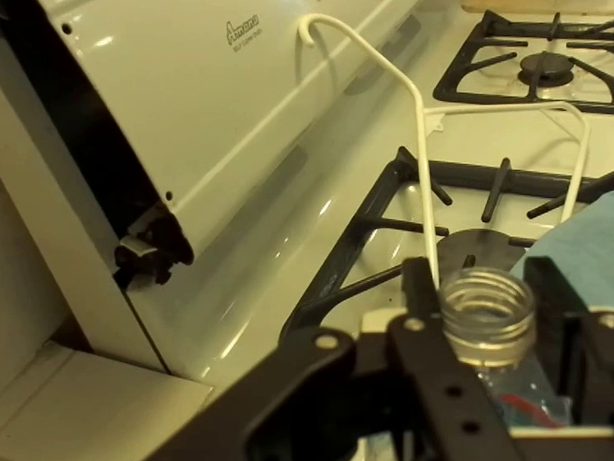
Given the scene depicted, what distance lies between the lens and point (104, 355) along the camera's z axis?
45.4 centimetres

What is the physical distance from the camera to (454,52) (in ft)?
2.766

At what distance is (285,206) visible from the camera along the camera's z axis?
53.5 centimetres

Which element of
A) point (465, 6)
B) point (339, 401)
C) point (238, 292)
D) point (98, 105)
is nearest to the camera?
point (339, 401)

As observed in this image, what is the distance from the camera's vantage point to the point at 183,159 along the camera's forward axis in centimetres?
34.3

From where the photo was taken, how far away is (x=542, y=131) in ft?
2.064

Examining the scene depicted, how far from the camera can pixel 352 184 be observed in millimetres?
597

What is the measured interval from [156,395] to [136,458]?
4.6 cm

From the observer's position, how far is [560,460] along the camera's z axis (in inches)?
3.42

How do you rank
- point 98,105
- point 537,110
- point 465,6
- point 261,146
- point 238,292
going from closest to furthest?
point 98,105, point 261,146, point 238,292, point 537,110, point 465,6

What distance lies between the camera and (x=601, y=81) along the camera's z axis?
70.3 cm

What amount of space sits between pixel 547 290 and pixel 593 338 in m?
0.028

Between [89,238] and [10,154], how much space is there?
6.1 cm

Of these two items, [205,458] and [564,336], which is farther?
[564,336]

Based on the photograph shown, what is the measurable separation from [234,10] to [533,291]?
11.90 inches

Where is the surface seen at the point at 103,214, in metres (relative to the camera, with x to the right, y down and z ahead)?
(-0.119, -0.010, 0.372)

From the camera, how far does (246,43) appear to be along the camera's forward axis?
39.5cm

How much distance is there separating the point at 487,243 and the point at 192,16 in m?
0.278

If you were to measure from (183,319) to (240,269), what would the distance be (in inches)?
2.69

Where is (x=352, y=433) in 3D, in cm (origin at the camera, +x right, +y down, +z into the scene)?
(0.9, 4.1, 12.1)

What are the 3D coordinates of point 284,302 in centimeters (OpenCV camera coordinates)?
(-1.6, 5.5, 46.8)

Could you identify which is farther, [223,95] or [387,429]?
[223,95]

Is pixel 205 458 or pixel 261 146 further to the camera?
pixel 261 146
